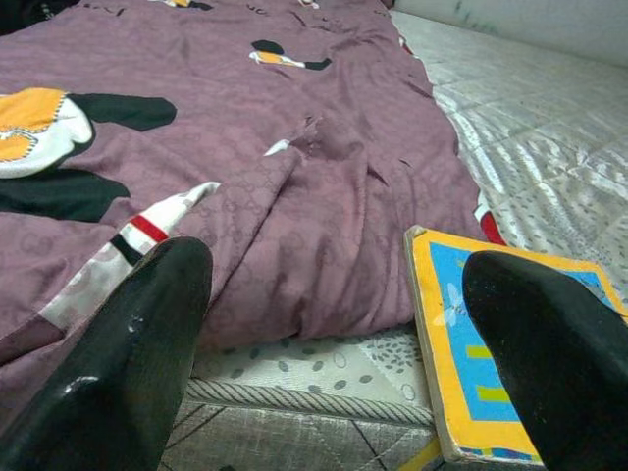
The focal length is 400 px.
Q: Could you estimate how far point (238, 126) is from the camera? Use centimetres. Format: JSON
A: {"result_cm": 42.4}
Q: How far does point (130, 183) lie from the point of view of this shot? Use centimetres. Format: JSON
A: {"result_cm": 31.0}
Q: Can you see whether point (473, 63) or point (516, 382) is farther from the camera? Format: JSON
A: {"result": "point (473, 63)"}
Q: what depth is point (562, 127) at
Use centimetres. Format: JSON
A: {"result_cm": 73.3}
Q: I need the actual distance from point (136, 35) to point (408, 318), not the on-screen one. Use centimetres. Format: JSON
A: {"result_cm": 57.5}
